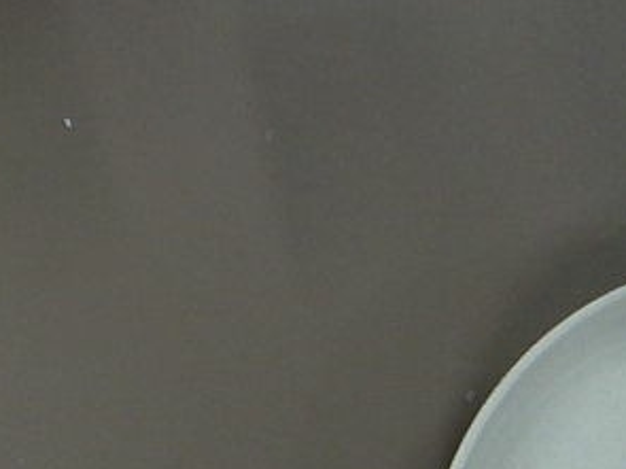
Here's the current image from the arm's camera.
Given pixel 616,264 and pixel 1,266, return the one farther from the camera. pixel 616,264
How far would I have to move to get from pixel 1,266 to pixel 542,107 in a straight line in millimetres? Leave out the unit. 175
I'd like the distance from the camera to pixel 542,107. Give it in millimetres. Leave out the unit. 321
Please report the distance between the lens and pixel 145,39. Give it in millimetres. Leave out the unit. 296
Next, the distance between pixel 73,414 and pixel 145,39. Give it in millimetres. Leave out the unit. 114
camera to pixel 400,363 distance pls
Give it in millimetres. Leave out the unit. 300
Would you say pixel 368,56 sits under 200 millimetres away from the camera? Nope
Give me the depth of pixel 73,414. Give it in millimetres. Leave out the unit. 277
